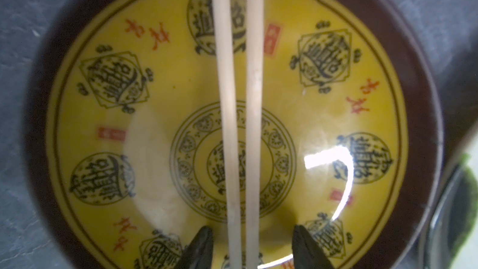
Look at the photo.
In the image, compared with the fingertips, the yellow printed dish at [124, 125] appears higher.
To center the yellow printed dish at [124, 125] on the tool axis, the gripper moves 0.051 m to the left and 0.050 m up.
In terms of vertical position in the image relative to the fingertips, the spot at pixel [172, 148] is further up.
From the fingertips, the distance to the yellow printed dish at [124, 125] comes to 0.072 m.
